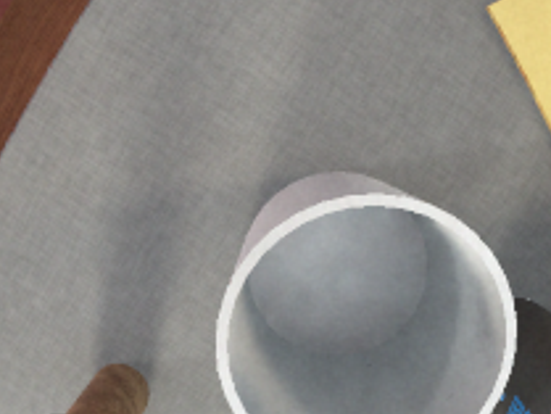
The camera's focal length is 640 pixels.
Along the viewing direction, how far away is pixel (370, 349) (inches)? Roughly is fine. 11
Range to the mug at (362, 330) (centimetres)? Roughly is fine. 27
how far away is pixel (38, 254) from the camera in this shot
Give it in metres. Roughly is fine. 0.28
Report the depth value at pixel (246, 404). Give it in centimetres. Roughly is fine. 17
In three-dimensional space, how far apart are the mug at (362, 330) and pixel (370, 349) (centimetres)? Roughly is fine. 1
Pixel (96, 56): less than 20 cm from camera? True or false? false
